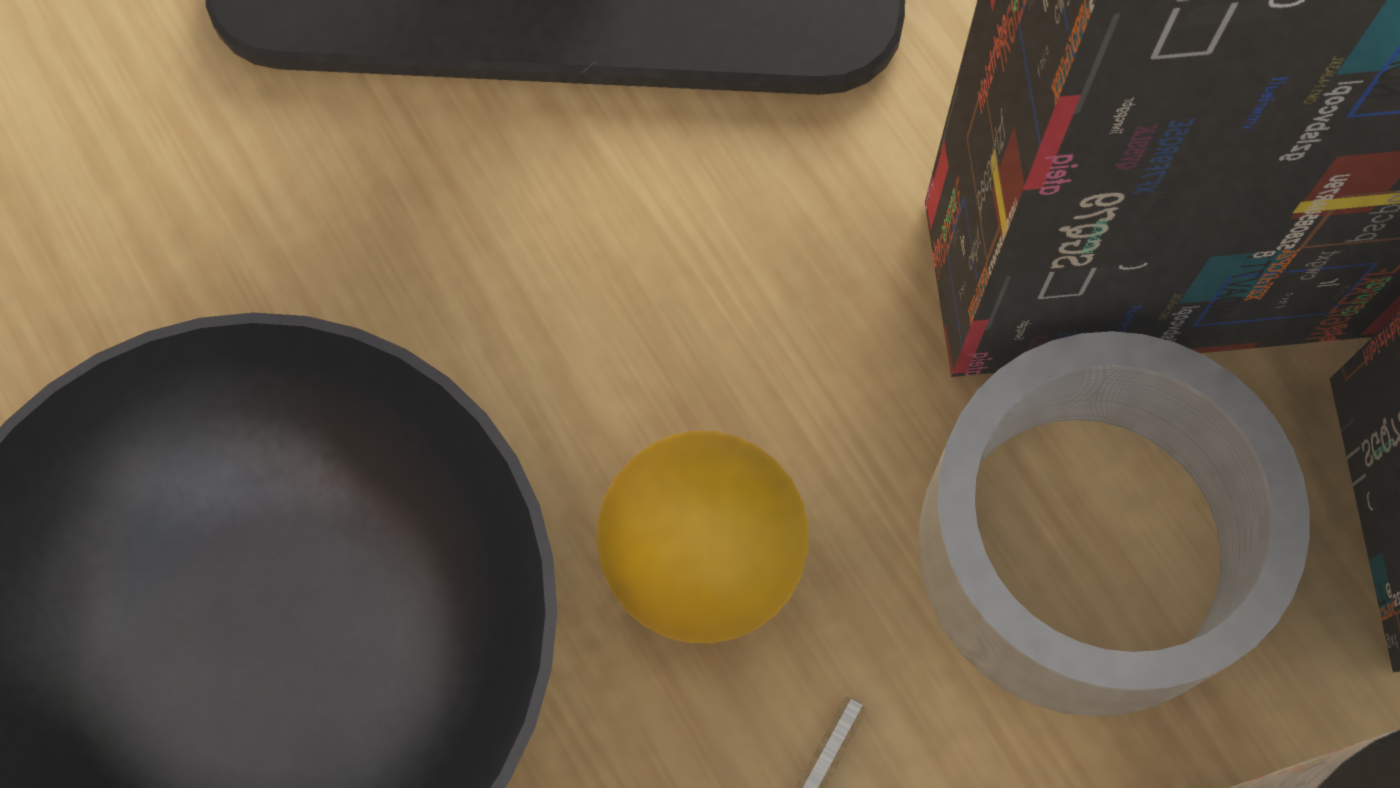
- lens-to-point 934,503 distance: 0.445 m
- far object the ball at 702,537 vs point 433,254: point 433,254
- point 936,361 z distance from camera: 0.499 m
